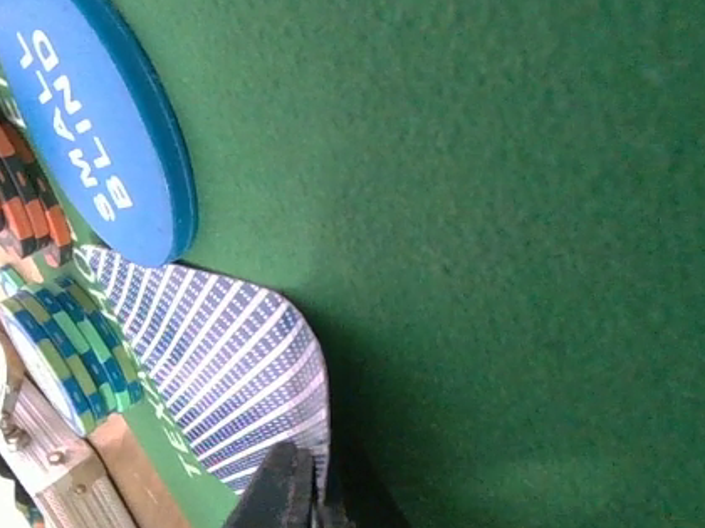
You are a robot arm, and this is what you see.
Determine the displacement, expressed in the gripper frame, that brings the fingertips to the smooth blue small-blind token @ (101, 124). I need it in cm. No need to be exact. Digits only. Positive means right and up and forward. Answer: (-3, +5, +2)
